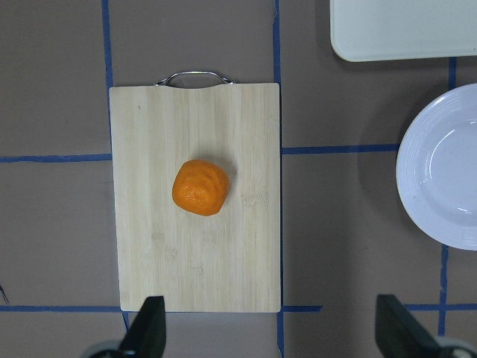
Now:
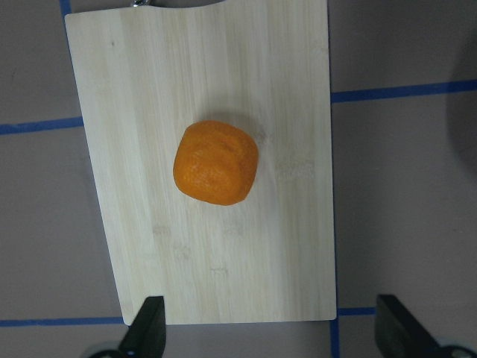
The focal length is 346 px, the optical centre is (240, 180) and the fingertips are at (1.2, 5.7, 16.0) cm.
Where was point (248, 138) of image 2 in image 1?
[223, 172]
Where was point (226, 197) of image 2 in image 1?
[205, 208]
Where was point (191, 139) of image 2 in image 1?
[185, 170]
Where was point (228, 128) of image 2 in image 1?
[210, 165]
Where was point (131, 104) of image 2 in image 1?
[147, 147]
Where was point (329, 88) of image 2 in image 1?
[279, 144]
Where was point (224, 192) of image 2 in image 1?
[204, 204]
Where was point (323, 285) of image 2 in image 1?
[271, 284]
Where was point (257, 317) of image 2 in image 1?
[222, 307]
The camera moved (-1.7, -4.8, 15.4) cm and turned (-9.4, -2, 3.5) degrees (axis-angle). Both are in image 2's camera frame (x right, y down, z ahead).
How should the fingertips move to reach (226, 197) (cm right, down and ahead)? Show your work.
In image 1: (205, 208)
Lens distortion: small
With the camera's turn undone = (205, 208) rotated by (9.4, 2, -3.5) degrees = (217, 153)
Shift in y = 153 − 197 = -44 px
Pixels from centre = 153 − 180 = -27 px
Depth = (focal length × move down − pixels from centre × move ahead) ÷ shift = (346 × (-4.8) − (-27) × 15.4) ÷ (-44) = (-1660.8 − (-415.8)) ÷ (-44) = -1245 ÷ (-44) = 28.3 cm
Right of the camera = (x − centre x) × depth ÷ focal length = (226 − 240) × 28.3 ÷ 346 = -1.1 cm
Down from the camera = (y − centre y) × depth ÷ focal length = (197 − 180) × 28.3 ÷ 346 = 1.4 cm
From the fingertips = (right, down, depth) − fingertips = (-1.1, 1.4, 28.3) − (1.2, 5.7, 16.0) = (-2.3, -4.3, 12.3) cm
Between the fingers? no
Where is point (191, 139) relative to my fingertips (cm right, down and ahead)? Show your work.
In image 1: (185, 170)
Lens distortion: small
With the camera's turn undone = (185, 170) rotated by (9.4, 2, -3.5) degrees = (194, 116)
Shift in y = 116 − 139 = -23 px
Pixels from centre = 116 − 180 = -64 px
Depth = (focal length × move down − pixels from centre × move ahead) ÷ shift = (346 × (-4.8) − (-64) × 15.4) ÷ (-23) = (-1660.8 − (-985.6)) ÷ (-23) = -675.2 ÷ (-23) = 29.4 cm
Right of the camera = (x − centre x) × depth ÷ focal length = (191 − 240) × 29.4 ÷ 346 = -4.2 cm
Down from the camera = (y − centre y) × depth ÷ focal length = (139 − 180) × 29.4 ÷ 346 = -3.5 cm
From the fingertips = (right, down, depth) − fingertips = (-4.2, -3.5, 29.4) − (1.2, 5.7, 16.0) = (-5.4, -9.2, 13.4) cm
Between the fingers? no
